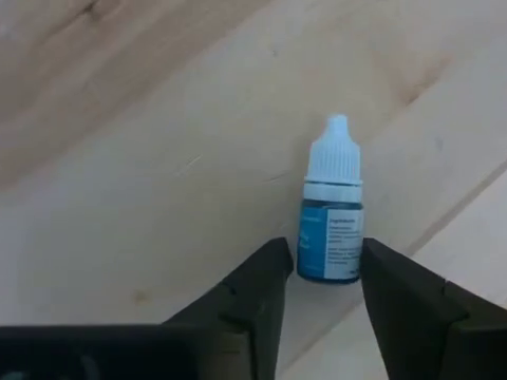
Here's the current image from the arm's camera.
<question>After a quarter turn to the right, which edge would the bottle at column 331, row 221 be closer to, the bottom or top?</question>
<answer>bottom</answer>
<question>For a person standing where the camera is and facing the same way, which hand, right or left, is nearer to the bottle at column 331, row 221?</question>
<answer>right</answer>
